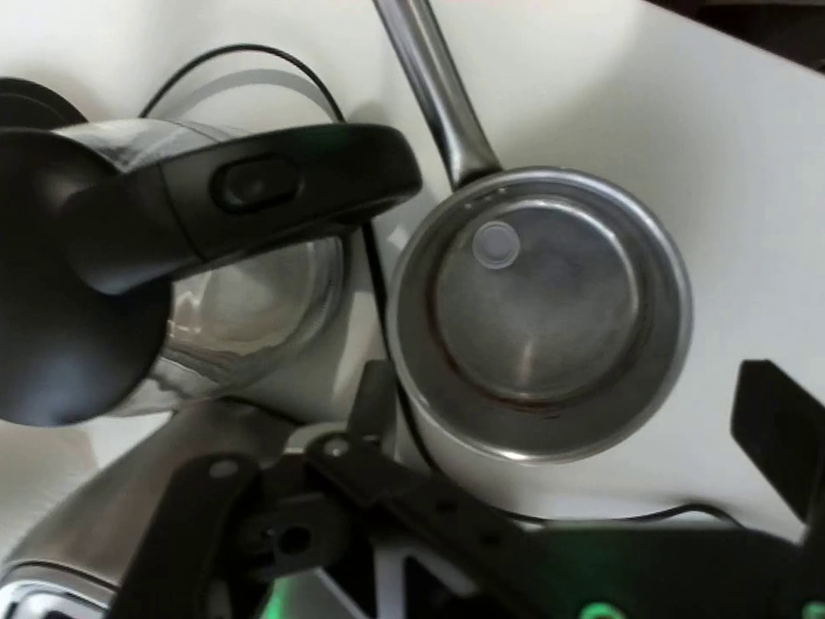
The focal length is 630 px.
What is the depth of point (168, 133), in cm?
28.2
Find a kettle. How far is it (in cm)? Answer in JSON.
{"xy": [68, 213], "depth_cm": 21.9}
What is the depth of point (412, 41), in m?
0.293
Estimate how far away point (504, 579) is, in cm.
7.6
